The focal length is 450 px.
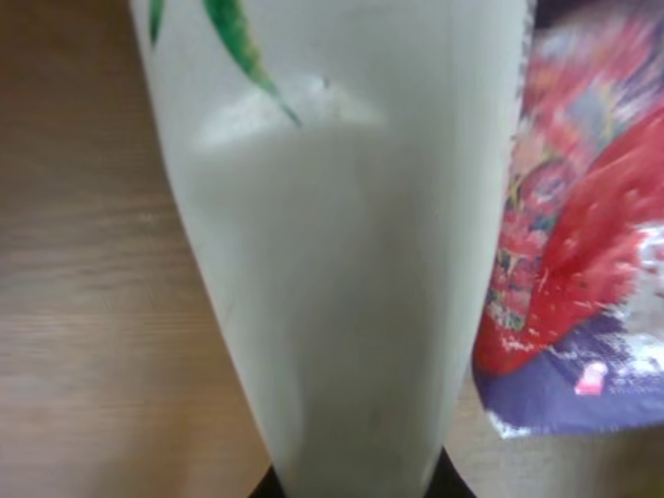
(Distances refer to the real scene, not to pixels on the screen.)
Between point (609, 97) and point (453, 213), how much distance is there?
5.4 cm

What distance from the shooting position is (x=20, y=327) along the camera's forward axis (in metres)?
0.181

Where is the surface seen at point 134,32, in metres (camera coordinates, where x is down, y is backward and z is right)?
(-0.058, -0.125, -0.053)

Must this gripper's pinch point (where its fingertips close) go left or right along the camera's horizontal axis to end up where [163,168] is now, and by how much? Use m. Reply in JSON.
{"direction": "left", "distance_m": 0.059}

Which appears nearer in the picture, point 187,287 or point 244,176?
point 244,176

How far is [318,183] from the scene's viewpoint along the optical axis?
13.6 cm

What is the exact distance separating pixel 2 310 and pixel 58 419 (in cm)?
6.4

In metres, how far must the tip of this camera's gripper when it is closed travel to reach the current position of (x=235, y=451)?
0.151

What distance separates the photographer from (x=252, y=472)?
0.754 ft

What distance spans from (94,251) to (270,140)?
0.077 metres

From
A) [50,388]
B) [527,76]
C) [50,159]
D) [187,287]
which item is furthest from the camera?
[50,388]

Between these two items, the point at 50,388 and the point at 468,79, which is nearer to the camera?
the point at 468,79

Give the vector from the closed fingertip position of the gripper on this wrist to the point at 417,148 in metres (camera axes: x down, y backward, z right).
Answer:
(-0.064, -0.039, 0.019)

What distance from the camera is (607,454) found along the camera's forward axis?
22.1 centimetres

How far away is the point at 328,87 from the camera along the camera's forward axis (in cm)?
12.7

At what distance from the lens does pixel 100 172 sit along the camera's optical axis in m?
0.146

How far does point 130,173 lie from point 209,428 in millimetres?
125

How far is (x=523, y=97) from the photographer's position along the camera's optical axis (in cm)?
12.3

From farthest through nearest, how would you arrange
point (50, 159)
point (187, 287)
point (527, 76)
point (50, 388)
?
1. point (50, 388)
2. point (187, 287)
3. point (50, 159)
4. point (527, 76)

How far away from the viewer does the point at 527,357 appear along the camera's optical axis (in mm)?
134

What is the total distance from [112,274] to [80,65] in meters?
0.071

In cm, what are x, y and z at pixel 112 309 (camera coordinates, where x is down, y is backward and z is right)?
(2.3, -17.6, -8.2)

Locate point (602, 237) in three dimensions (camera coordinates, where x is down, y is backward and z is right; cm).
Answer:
(-0.4, -12.8, 8.1)

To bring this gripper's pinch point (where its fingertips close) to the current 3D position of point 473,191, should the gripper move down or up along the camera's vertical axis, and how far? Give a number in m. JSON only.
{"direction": "up", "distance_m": 0.052}

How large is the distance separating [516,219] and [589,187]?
0.075 feet

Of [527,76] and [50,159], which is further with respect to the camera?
[50,159]

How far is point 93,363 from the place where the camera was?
191mm
